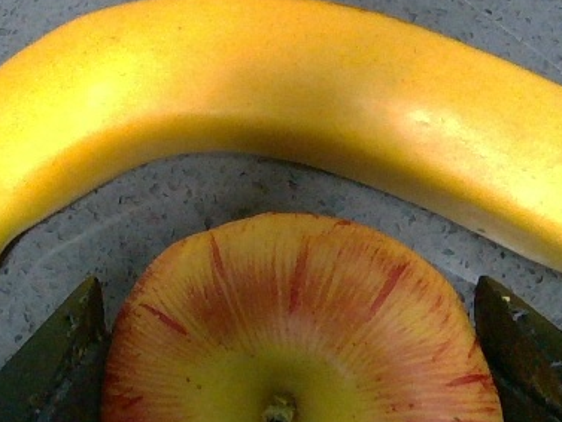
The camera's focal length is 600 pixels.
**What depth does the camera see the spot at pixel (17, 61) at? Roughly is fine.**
About 134 millimetres.

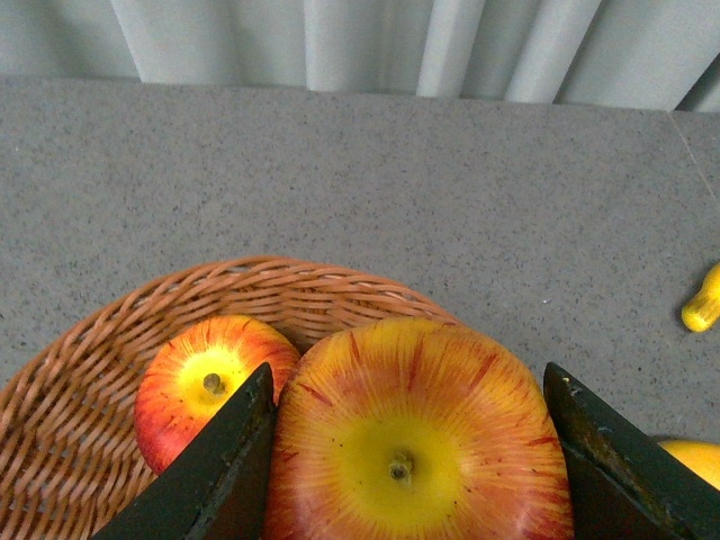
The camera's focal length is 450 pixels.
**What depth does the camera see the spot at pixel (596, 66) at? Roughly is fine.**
About 409 millimetres.

